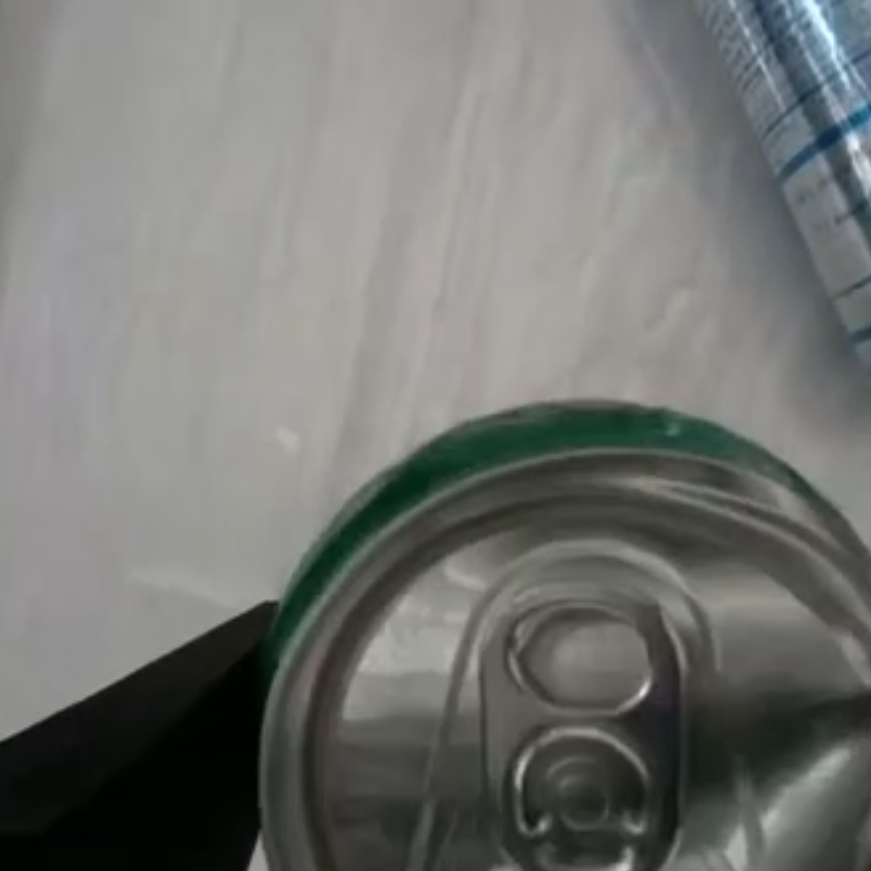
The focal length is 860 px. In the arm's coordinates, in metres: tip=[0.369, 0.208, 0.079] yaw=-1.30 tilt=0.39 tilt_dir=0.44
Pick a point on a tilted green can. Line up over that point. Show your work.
Tilted green can: pixel (601, 718)
Spot straight below the gripper: (557, 635)
Error right in the image ≈ 0.003 m
Error up in the image ≈ -0.002 m
Image right, in the arm's axes = (cos(yaw), sin(yaw)) = (cos(-1.30), sin(-1.30)) = (0.267, -0.964)
Image up, in the arm's axes = (-sin(yaw), cos(yaw)) = (0.964, 0.267)
Move = error right × image right + error up × image up = 0.003 × (0.267, -0.964) + (-0.002) × (0.964, 0.267) = (-0.001, -0.003) m
Goal = tip + move = (0.369, 0.208) + (-0.001, -0.003) = (0.368, 0.205) m
Distance to move = √((-0.001)² + (-0.003)²) = 0.003 m
Lined up already (within 0.02 m)? 0.003 < 0.02, so yes
